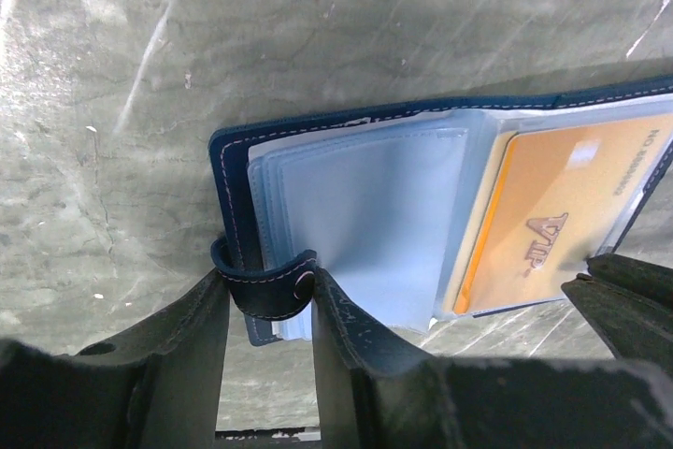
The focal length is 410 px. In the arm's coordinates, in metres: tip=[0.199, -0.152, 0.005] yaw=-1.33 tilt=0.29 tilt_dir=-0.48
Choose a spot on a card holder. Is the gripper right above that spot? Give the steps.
Card holder: pixel (274, 294)
Where the gripper would land: (272, 274)
Offset right in the image: about -0.003 m
Offset up in the image: about 0.010 m (measured in the arm's xy plane; from this camera angle, the point appears below the landing spot)
Image right, in the arm's axes = (cos(yaw), sin(yaw)) = (cos(-1.33), sin(-1.33)) = (0.238, -0.971)
Image up, in the arm's axes = (-sin(yaw), cos(yaw)) = (0.971, 0.238)
Move = offset right * image right + offset up * image up = -0.003 * (0.238, -0.971) + 0.010 * (0.971, 0.238) = (0.009, 0.005) m
Goal = tip + move = (0.199, -0.152) + (0.009, 0.005) = (0.208, -0.147) m
Length of the move = sqrt(0.009^2 + 0.005^2) = 0.010 m
Lined up (within 0.02 m)? 0.010 < 0.02, so yes
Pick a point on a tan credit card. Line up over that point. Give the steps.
Tan credit card: pixel (574, 168)
Where the gripper would land: (272, 274)
Offset right in the image: about 0.100 m
Offset up in the image: about 0.040 m
Image right, in the arm's axes = (cos(yaw), sin(yaw)) = (cos(-1.33), sin(-1.33)) = (0.238, -0.971)
Image up, in the arm's axes = (-sin(yaw), cos(yaw)) = (0.971, 0.238)
Move = offset right * image right + offset up * image up = 0.100 * (0.238, -0.971) + 0.040 * (0.971, 0.238) = (0.063, -0.088) m
Goal = tip + move = (0.199, -0.152) + (0.063, -0.088) = (0.262, -0.240) m
Length of the move = sqrt(0.063^2 + (-0.088)^2) = 0.108 m
Already lined up (within 0.02 m)? 0.108 >= 0.02, so no
